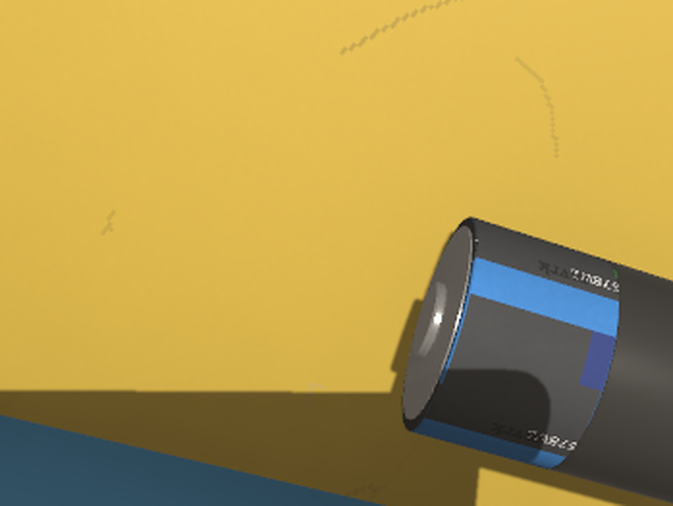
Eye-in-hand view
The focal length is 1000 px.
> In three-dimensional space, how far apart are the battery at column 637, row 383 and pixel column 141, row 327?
6.4cm
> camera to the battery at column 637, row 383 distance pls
10.5cm
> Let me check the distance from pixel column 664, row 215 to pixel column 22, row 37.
8.0cm
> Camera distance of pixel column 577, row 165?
12.2cm
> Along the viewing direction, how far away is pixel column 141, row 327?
13.2cm
